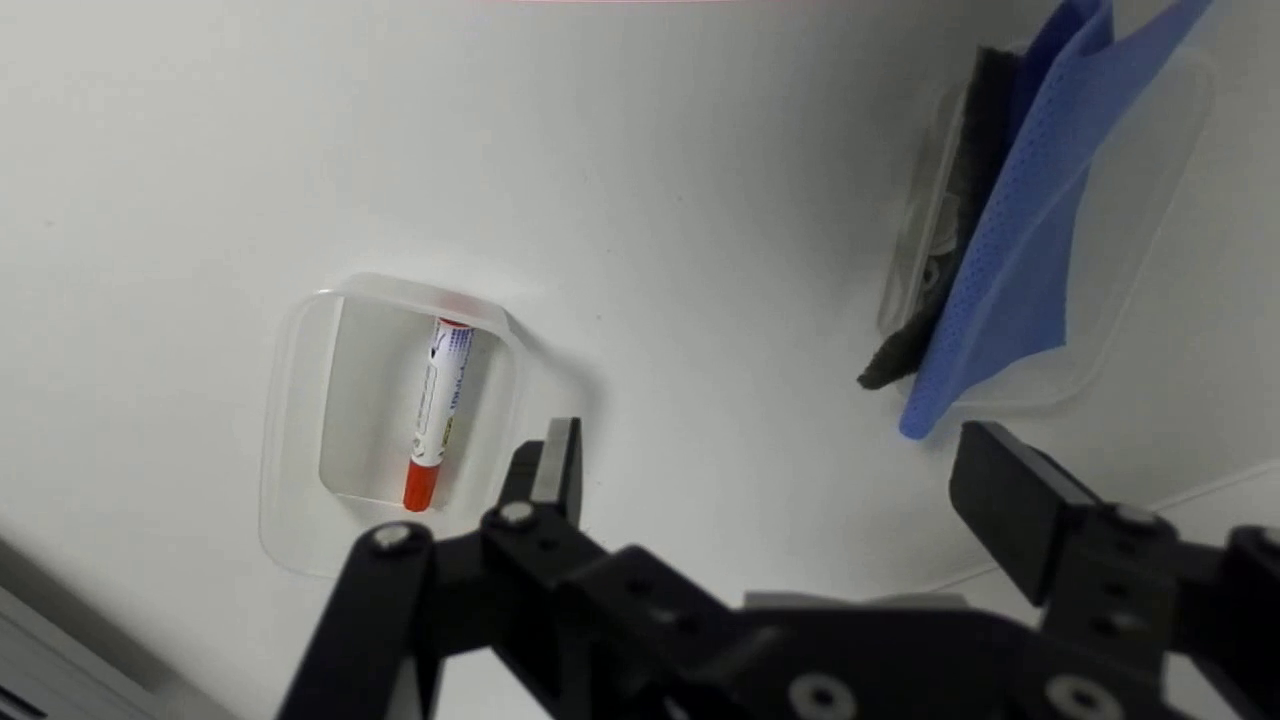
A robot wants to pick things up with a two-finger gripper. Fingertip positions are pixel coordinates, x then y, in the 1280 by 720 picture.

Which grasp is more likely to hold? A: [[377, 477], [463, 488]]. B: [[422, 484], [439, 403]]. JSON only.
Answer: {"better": "A", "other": "too_narrow"}

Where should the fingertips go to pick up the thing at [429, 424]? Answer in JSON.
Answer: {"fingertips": [[392, 445], [466, 455]]}

